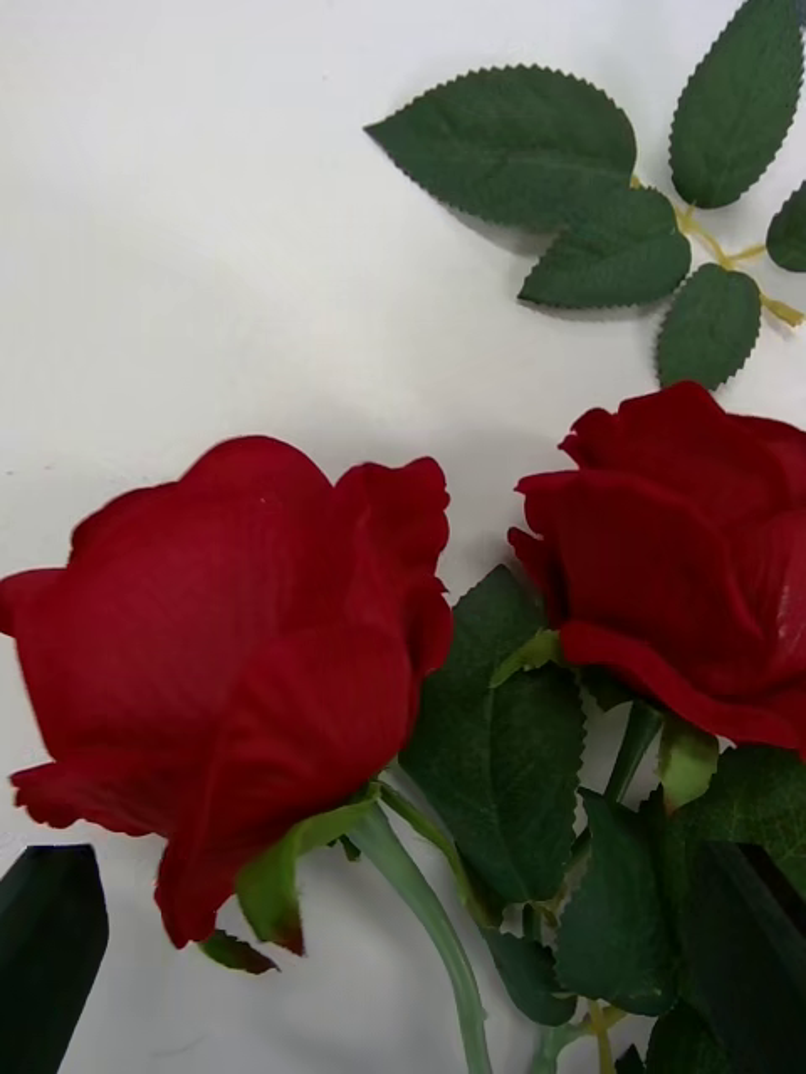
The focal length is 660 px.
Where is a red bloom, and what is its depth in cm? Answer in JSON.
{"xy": [234, 656], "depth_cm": 9.4}
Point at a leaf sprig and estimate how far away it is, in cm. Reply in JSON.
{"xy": [638, 183], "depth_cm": 19.8}
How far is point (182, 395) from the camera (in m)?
0.16
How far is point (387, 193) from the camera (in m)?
0.18
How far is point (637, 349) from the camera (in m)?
0.20
